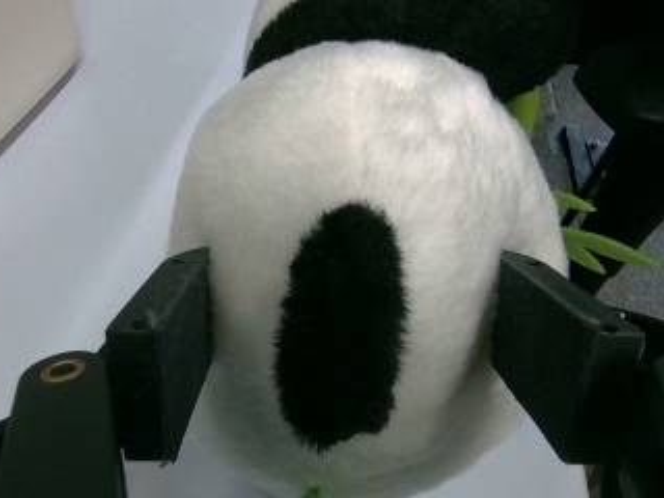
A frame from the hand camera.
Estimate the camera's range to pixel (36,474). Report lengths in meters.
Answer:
0.045 meters.
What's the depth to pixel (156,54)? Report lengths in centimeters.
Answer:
30.4 centimeters.
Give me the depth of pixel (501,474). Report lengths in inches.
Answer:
7.5 inches.
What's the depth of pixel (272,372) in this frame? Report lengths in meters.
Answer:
0.089 meters.
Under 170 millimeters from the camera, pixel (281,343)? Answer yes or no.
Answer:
Yes.
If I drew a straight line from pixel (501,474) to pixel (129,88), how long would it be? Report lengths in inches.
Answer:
11.7 inches.
